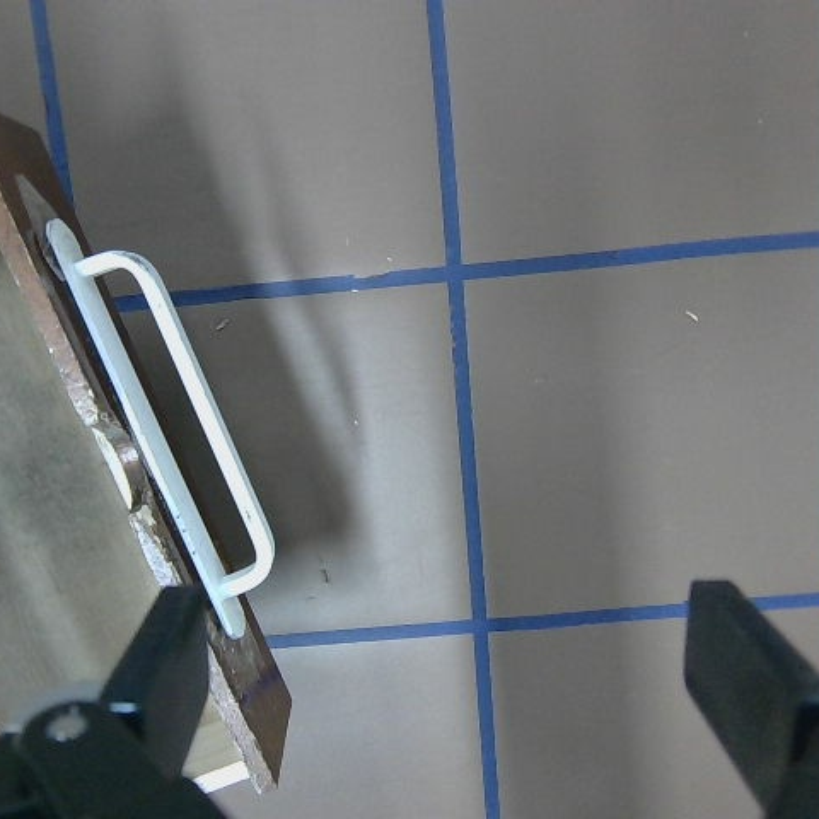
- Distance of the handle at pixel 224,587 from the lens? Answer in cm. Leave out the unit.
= 36.9
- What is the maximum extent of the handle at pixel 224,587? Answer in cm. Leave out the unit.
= 16.7
